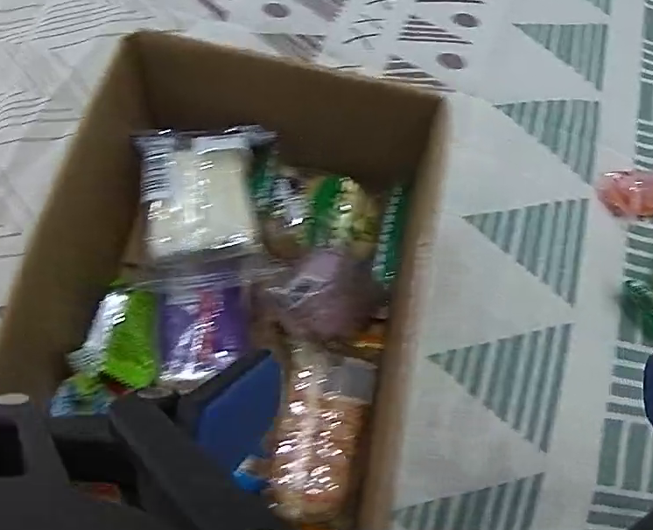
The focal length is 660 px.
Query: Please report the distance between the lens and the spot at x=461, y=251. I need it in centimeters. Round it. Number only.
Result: 34
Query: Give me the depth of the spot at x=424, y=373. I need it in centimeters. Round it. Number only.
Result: 32
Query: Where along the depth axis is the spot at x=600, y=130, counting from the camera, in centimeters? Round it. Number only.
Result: 38
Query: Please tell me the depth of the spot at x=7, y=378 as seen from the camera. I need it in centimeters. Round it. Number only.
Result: 23
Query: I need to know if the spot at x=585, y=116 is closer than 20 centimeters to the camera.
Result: no
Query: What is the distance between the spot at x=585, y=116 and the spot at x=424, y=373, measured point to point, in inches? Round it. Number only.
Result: 8
